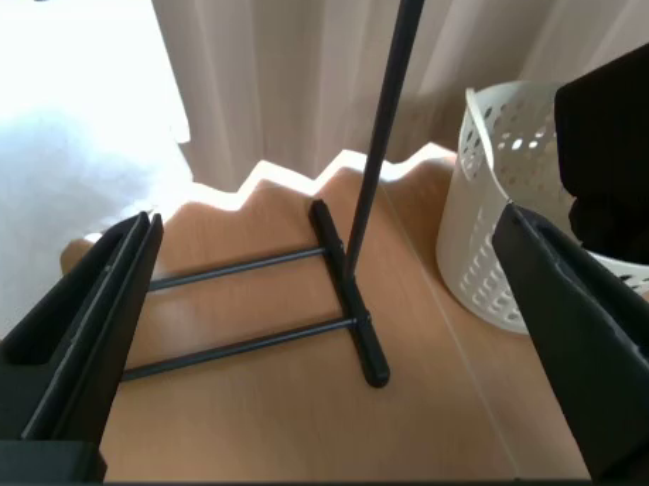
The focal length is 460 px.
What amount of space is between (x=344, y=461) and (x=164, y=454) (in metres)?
0.292

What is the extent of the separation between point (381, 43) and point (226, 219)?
1.549 ft

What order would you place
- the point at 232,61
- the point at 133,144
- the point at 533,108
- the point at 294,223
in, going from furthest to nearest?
1. the point at 294,223
2. the point at 533,108
3. the point at 232,61
4. the point at 133,144

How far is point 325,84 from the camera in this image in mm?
813

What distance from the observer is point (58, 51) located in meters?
0.405

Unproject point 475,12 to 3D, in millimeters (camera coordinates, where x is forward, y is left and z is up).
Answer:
(811, -259, 399)

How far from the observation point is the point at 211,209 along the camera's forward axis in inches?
40.03

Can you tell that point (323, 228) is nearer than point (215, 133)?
No

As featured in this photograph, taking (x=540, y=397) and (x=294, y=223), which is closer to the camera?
(x=540, y=397)

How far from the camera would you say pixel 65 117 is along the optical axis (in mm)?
453

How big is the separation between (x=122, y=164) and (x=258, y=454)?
0.505m

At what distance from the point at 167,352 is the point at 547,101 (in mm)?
822

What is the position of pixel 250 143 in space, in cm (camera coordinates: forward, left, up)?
(91.4, 14.9, 19.9)

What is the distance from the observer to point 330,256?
0.947 metres

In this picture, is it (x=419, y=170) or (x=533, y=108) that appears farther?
(x=419, y=170)

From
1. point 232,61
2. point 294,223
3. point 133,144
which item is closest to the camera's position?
point 133,144

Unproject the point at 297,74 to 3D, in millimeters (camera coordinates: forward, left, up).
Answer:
(789, 48, 290)

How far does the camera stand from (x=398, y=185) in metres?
1.094

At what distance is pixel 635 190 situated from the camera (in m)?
0.640

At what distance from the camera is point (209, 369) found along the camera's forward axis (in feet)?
2.675

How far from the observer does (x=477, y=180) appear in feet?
2.213

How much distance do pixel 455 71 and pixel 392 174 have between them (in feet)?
0.888

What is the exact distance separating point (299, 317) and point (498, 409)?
0.385 metres
